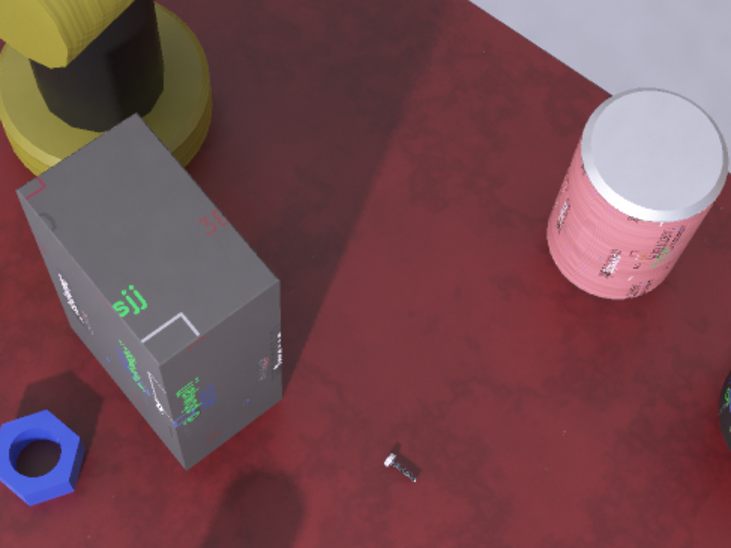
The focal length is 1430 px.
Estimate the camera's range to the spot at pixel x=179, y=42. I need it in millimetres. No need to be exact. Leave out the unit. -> 789
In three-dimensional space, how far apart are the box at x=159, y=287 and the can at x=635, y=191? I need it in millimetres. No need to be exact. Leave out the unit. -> 236
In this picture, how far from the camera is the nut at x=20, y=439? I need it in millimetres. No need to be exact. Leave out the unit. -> 723
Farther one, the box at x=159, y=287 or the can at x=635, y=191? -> can
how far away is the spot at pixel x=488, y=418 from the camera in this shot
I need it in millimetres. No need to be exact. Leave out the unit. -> 752
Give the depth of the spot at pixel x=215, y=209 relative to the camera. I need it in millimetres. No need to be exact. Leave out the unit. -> 610
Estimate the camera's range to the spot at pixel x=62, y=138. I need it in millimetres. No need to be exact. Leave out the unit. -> 764
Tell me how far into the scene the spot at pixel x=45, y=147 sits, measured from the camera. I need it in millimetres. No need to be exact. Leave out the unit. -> 761
